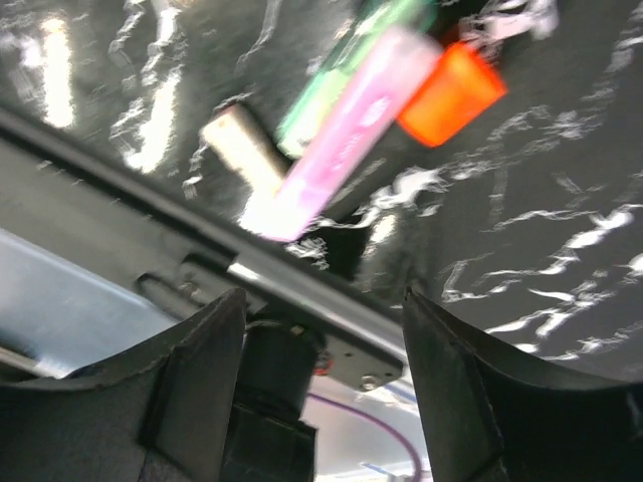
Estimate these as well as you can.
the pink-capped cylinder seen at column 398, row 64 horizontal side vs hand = right
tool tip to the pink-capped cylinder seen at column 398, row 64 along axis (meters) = 0.053
